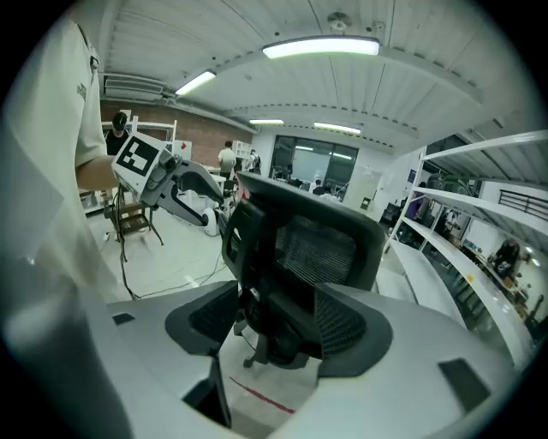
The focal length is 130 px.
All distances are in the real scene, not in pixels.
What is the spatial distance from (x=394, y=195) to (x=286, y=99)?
4.43 m

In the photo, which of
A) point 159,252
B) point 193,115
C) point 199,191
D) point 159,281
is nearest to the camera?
point 199,191

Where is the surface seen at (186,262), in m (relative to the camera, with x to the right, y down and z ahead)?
(-1.088, 0.545, 1.371)

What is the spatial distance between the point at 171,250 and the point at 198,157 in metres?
3.73

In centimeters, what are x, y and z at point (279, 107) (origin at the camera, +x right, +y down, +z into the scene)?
(13.9, -311.9, 299.0)

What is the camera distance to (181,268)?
1.27 metres

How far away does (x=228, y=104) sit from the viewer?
3.13 m

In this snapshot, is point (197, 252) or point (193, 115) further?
point (193, 115)

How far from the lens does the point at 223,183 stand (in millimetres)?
2404

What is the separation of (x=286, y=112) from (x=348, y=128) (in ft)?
5.56

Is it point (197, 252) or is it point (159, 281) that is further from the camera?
point (197, 252)

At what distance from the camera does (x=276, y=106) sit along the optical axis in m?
3.01

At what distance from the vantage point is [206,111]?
10.089 ft

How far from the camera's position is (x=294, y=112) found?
2.88 metres

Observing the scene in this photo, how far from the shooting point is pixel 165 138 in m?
2.65

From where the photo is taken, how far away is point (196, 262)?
1427 mm

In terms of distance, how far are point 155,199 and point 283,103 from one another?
402.3cm
